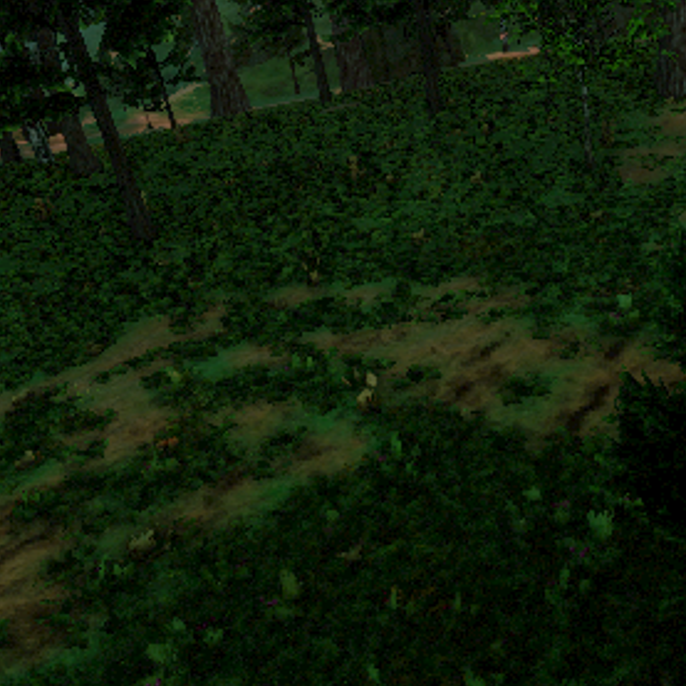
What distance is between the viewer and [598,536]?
7.53 meters

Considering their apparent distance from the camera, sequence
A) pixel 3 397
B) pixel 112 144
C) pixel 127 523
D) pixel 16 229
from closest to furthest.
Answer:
pixel 127 523 → pixel 3 397 → pixel 112 144 → pixel 16 229

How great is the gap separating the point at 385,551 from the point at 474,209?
1411 centimetres

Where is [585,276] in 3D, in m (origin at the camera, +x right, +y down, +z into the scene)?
(4.90, -1.30, 15.51)

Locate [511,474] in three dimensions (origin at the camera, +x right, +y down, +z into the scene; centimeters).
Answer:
(211, 164, 952)

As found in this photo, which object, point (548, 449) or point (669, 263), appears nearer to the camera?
point (669, 263)

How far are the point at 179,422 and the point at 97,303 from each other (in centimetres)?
826

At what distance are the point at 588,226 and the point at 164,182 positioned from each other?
1466cm

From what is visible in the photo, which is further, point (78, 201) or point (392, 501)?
point (78, 201)

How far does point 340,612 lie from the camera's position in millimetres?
7974

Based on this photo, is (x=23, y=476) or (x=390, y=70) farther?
(x=390, y=70)

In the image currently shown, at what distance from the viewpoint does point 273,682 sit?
7193 millimetres

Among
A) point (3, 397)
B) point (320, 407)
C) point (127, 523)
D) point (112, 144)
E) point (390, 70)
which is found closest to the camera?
point (127, 523)

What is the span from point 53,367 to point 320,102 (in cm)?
2038

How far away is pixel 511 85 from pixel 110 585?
24.1 m

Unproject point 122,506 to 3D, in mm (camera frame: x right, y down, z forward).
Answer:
(-2954, 2277, 11115)

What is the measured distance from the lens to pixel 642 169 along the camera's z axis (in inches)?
833

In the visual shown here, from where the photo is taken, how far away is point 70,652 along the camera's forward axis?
8.48 m

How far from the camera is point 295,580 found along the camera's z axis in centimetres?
855

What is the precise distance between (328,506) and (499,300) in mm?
6959

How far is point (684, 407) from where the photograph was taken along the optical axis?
4.98 metres

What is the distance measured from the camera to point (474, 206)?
69.7 feet

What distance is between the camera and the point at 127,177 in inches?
890
